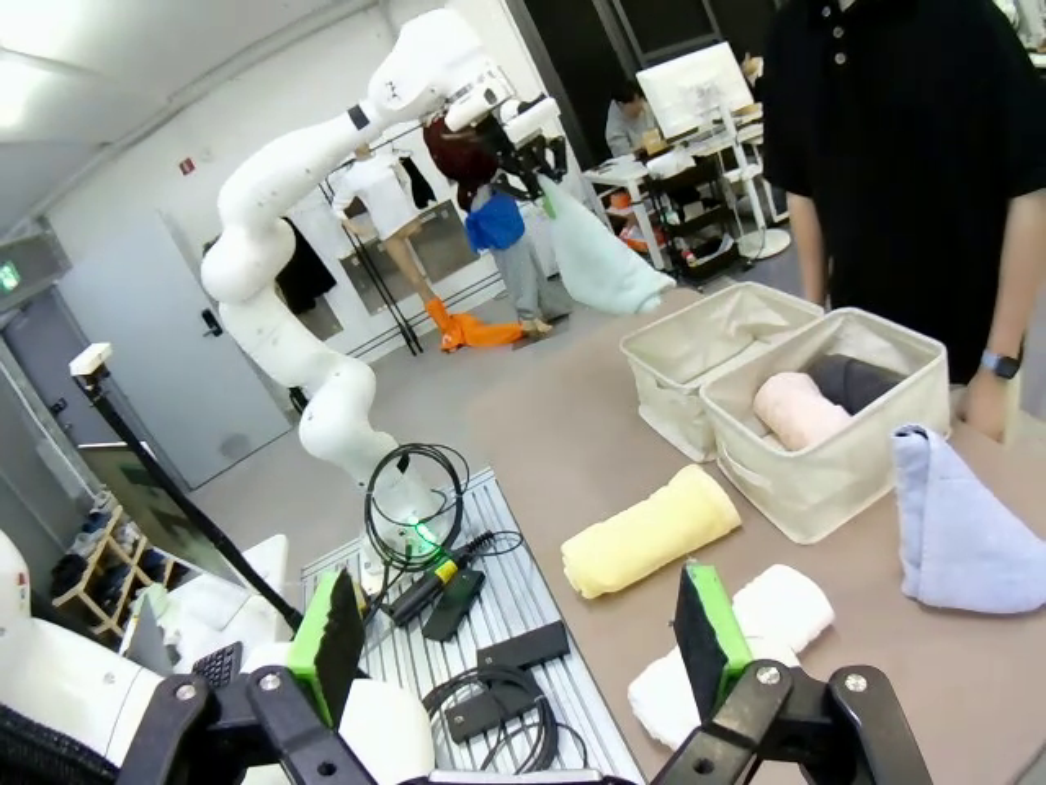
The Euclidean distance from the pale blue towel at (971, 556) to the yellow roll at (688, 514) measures 341 mm.
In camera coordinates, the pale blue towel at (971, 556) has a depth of 442 mm.
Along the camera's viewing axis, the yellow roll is 693 mm out.
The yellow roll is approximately 84 mm in width.
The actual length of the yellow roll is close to 214 mm.
